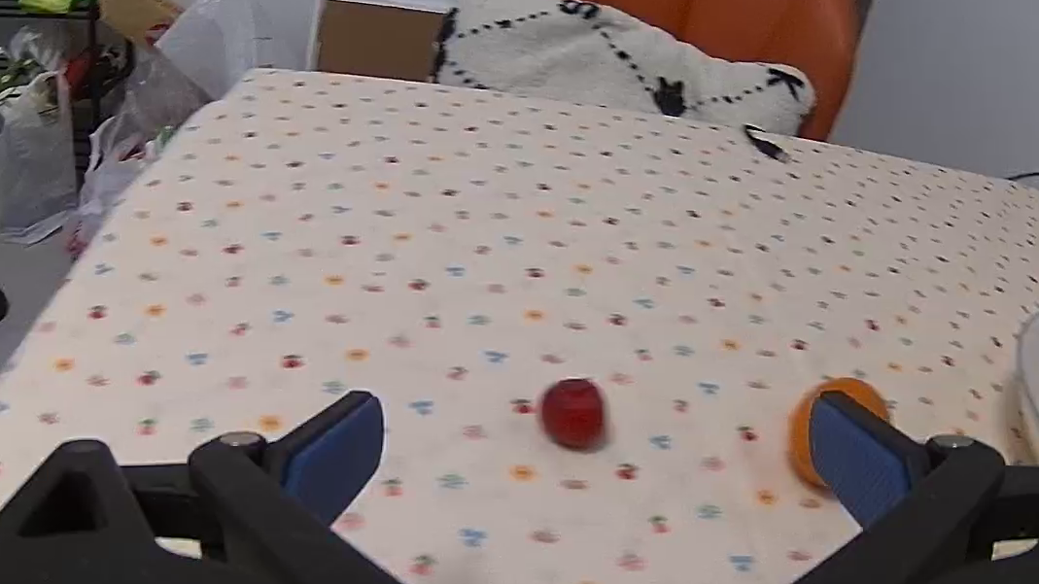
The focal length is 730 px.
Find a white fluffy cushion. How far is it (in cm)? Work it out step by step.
Position in the image: (511, 37)
Endpoints: (444, 26), (808, 81)
Apparent size = √((808 - 444)² + (81 - 26)²) = 368 px
Physical size ≈ 46.8 cm
Depth = focal length · physical size / apparent size = 730 · 46.8 / 368 = 92.8 cm
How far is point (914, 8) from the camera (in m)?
1.605
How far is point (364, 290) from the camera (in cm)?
30.4
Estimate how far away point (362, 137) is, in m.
0.423
